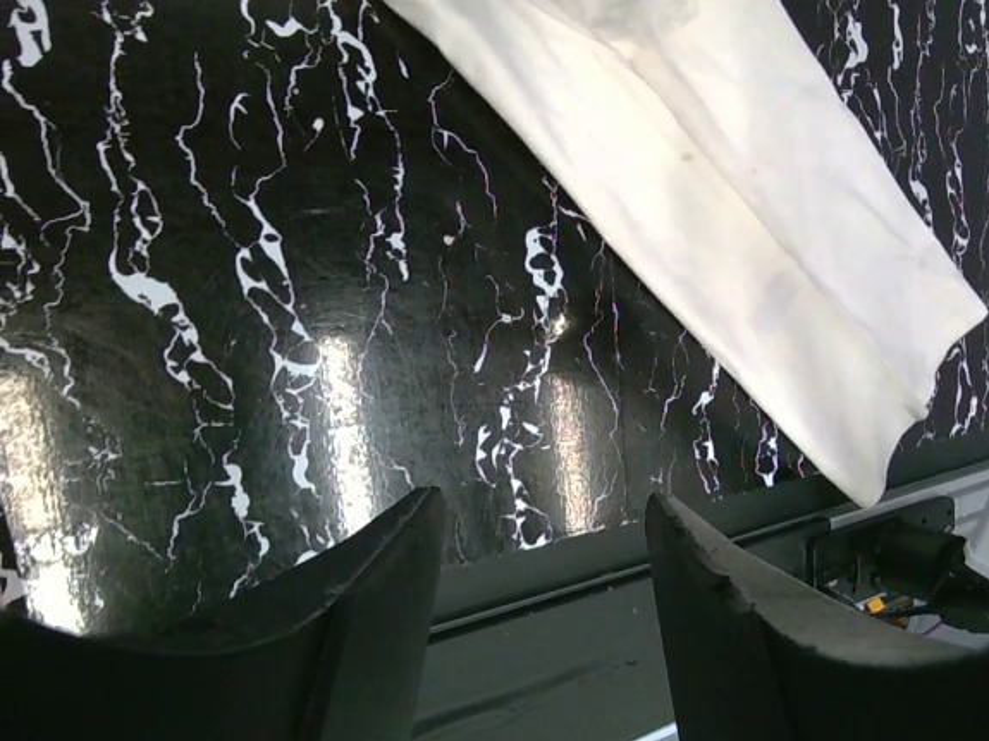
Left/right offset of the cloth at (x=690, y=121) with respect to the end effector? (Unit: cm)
right: 9
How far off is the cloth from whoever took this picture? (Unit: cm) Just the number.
45
